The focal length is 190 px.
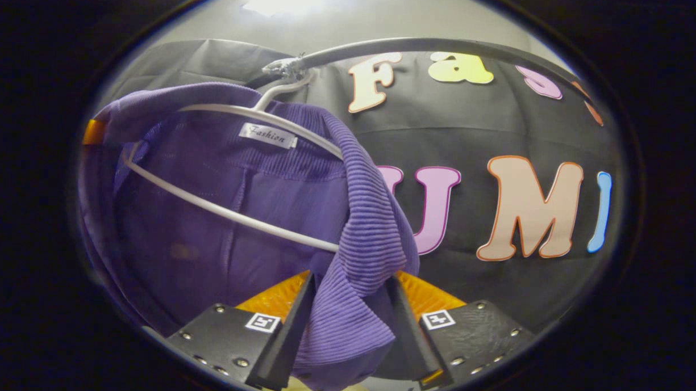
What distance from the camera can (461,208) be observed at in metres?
0.388

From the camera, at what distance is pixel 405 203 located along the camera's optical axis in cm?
48.7

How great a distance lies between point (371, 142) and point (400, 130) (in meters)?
0.109

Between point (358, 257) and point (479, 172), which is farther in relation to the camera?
point (479, 172)

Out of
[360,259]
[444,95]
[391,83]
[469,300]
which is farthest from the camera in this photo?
[391,83]

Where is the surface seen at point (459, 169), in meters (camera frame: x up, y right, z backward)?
(0.074, 0.282, -0.394)

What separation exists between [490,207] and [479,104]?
0.340 m

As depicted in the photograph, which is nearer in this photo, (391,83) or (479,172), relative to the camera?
(479,172)

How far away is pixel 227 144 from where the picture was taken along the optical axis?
11.6 centimetres

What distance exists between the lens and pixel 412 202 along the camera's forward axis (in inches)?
18.67

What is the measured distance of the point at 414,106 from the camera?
1.581ft

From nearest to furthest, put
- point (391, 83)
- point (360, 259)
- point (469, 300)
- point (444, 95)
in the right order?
point (360, 259)
point (469, 300)
point (444, 95)
point (391, 83)

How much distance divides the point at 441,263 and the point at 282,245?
43.8 cm

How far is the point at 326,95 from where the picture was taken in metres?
0.719

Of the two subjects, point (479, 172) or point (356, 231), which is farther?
point (479, 172)

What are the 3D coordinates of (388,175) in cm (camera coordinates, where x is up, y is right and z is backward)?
(6.8, 12.0, -51.9)

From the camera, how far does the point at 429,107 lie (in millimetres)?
451

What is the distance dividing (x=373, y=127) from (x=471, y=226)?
0.455 metres

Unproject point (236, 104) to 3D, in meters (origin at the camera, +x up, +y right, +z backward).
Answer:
(0.088, -0.095, -0.113)

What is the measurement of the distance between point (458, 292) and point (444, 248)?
0.165 metres

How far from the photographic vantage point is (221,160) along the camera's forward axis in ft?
0.385

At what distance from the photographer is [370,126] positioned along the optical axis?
0.569 meters

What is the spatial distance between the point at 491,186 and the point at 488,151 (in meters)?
0.104
